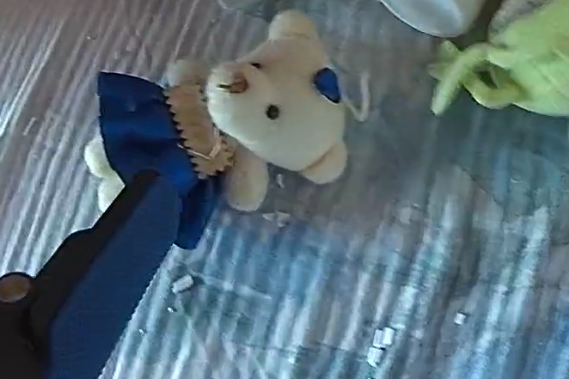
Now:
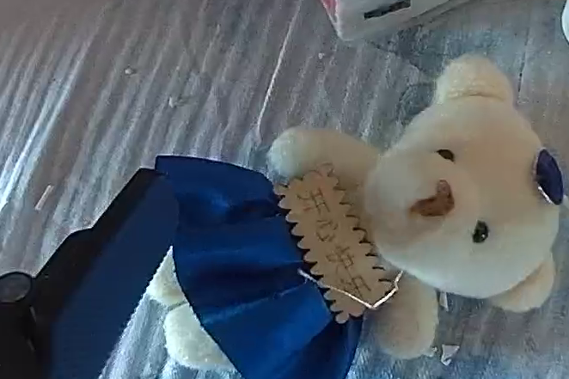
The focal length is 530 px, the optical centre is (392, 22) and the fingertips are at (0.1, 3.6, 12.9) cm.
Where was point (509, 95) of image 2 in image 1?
[315, 36]
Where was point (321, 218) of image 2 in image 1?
[190, 109]
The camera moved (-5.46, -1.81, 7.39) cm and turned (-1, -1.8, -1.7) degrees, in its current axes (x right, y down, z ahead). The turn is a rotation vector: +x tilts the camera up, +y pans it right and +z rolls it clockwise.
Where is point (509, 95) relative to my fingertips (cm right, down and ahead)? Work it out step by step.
Match in image 1: (315, 36)
Lens distortion: small
Corrected for the turn = (315, 36) rotated by (1, 1.8, 1.7) degrees = (332, 25)
Shift in x = 332 − 509 = -177 px
Pixels from centre = 332 − 392 = -60 px
Depth = (focal length × move right − pixels from centre × move ahead) / shift = (530 × (-5.46) − (-60) × 7.39) / (-177) = (-2893.8 − (-443.4)) / (-177) = -2450.4 / (-177) = 13.8 cm
Right of the camera = (x − centre x) × depth / focal length = (509 − 392) × 13.8 / 530 = 3.0 cm
Down from the camera = (y − centre y) × depth / focal length = (95 − 22) × 13.8 / 530 = 1.9 cm
From the fingertips = (right, down, depth) − fingertips = (3.0, 1.9, 13.8) − (0.1, 3.6, 12.9) = (2.9, -1.7, 0.9) cm
Would the fingertips close on that exact spot? maybe
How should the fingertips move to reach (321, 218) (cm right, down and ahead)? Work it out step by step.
Match in image 1: (190, 109)
Lens distortion: large, but it mostly cancels out here
Corrected for the turn = (190, 109) rotated by (1, 1.8, 1.7) degrees = (207, 93)
Shift in y = 93 − 218 = -125 px
Pixels from centre = 93 − 22 = 71 px
Depth = (focal length × move down − pixels from centre × move ahead) / shift = (530 × (-1.81) − 71 × 7.39) / (-125) = (-959.3 − 524.69) / (-125) = -1483.99 / (-125) = 11.9 cm
Right of the camera ≈ -1.7 cm
Down from the camera ≈ 4.6 cm
From the fingertips = (right, down, depth) − fingertips = (-1.7, 4.6, 11.9) − (0.1, 3.6, 12.9) = (-1.8, 1.0, -1.0) cm
Would the fingertips close on that exact spot? yes
